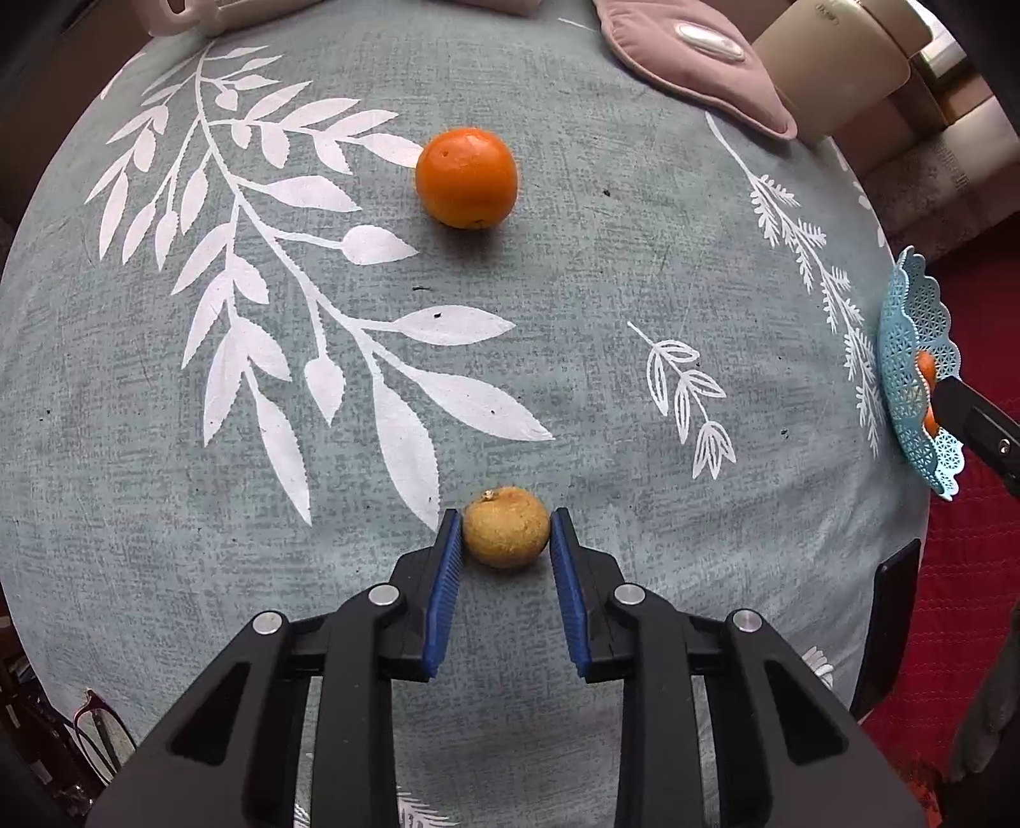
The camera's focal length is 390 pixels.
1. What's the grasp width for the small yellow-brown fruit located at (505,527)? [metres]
about 0.027 metres
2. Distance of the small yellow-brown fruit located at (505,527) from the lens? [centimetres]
about 11.0 centimetres
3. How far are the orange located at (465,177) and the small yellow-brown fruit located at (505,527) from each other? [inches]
about 4.4 inches
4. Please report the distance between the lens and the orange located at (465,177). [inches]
about 4.4 inches
